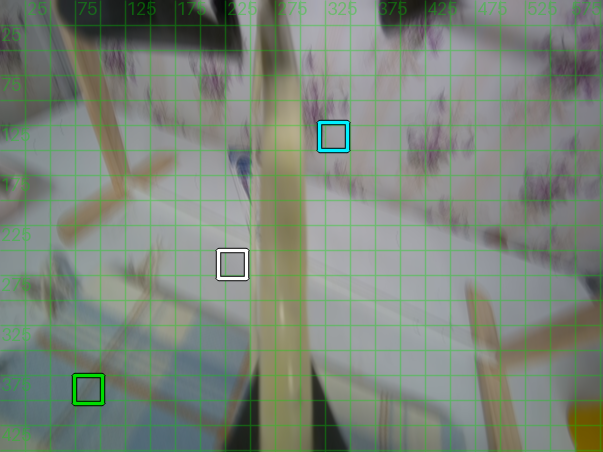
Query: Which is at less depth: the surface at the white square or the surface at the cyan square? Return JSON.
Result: {"value": "surface at the white square"}
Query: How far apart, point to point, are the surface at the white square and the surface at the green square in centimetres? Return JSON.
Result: {"value_cm": 19.5}
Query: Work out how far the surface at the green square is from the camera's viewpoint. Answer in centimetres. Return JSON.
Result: {"value_cm": 22.1}
